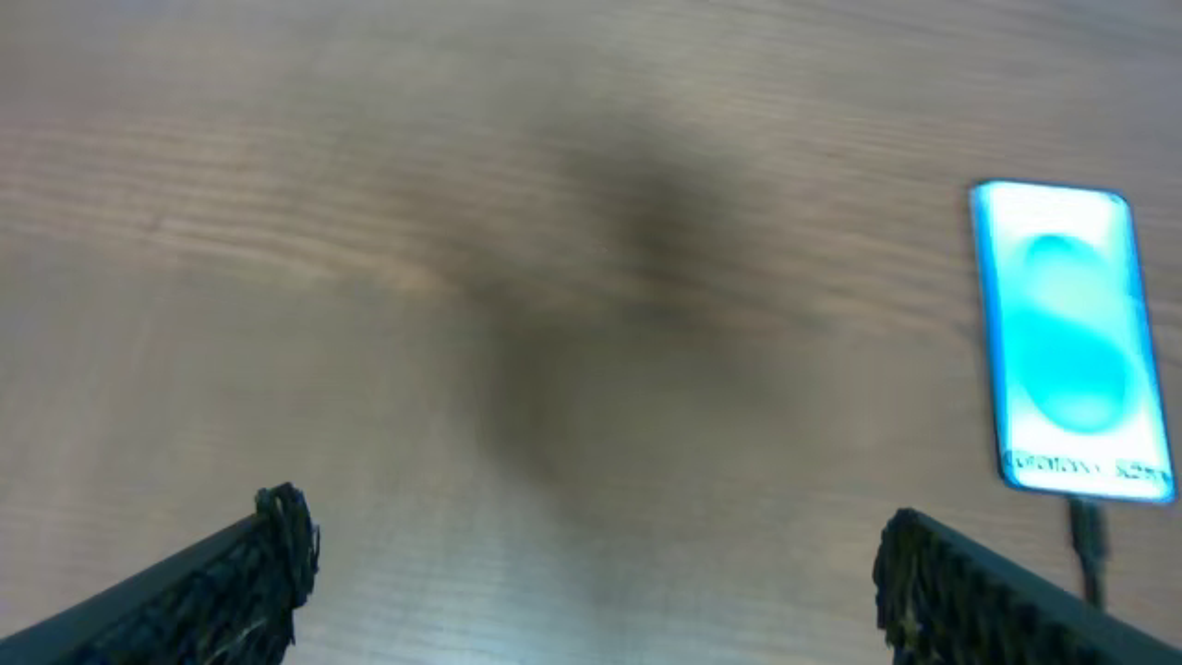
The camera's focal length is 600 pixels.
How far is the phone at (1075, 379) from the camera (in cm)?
30.2
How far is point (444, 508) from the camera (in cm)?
25.9
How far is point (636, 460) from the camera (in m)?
0.268
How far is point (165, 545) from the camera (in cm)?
25.0
